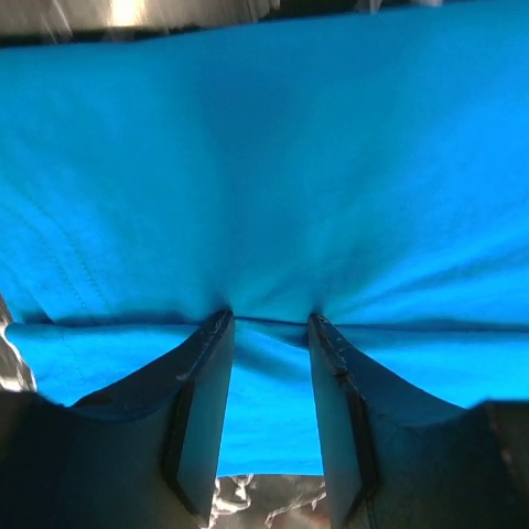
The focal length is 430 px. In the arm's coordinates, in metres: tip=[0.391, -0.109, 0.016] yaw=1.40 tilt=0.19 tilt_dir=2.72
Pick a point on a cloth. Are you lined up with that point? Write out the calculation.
Cloth: pixel (402, 173)
Going straight down, the gripper lands at: (268, 324)
Offset right in the picture ≈ 0.035 m
Offset up in the picture ≈ 0.058 m
Picture right, in the arm's axes = (cos(yaw), sin(yaw)) = (cos(1.40), sin(1.40)) = (0.170, 0.985)
Picture up, in the arm's axes = (-sin(yaw), cos(yaw)) = (-0.985, 0.170)
Move = offset right × picture right + offset up × picture up = 0.035 × (0.170, 0.985) + 0.058 × (-0.985, 0.170) = (-0.051, 0.044) m
New position = tip + move = (0.391, -0.109) + (-0.051, 0.044) = (0.340, -0.065) m
Length of the move = √((-0.051)² + 0.044²) = 0.067 m
Lined up (within 0.02 m)? 0.067 ≥ 0.02, so no
